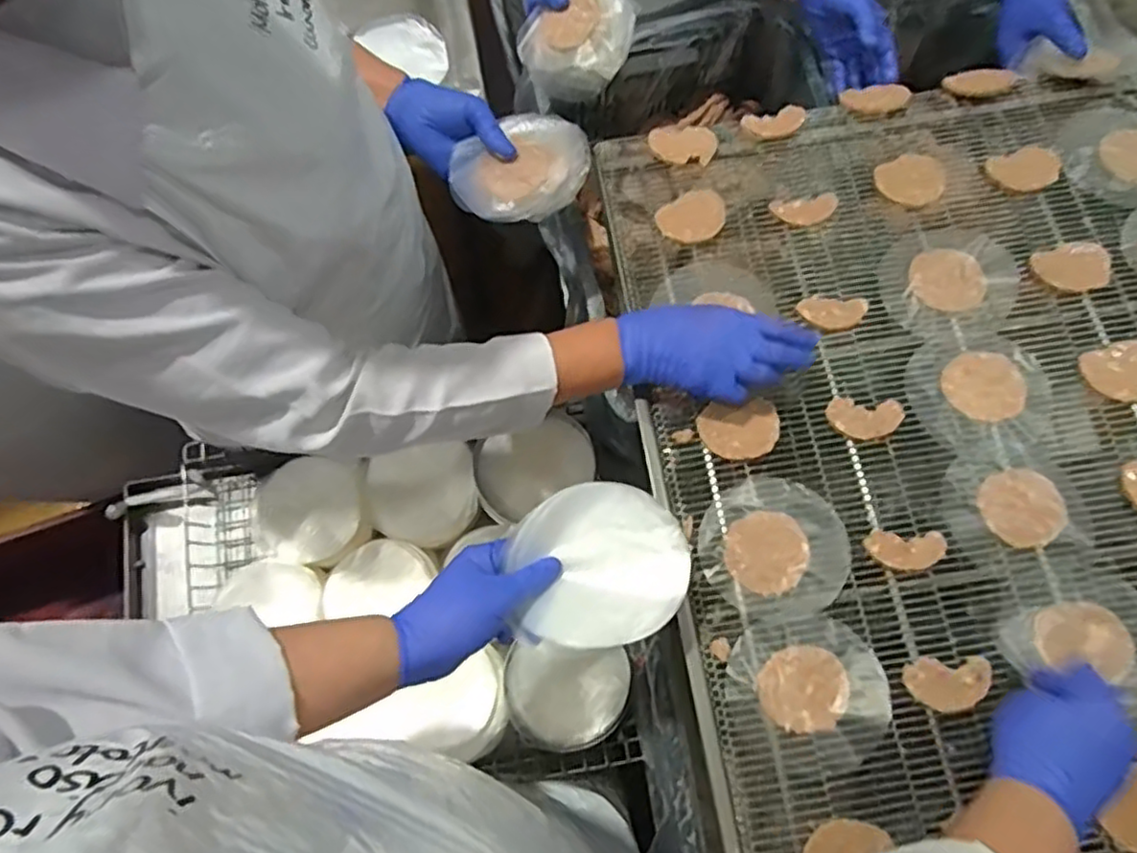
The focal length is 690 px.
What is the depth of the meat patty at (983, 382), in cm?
62.9
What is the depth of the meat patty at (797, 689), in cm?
55.3
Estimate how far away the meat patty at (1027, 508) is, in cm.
59.5
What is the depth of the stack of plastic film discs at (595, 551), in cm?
51.0
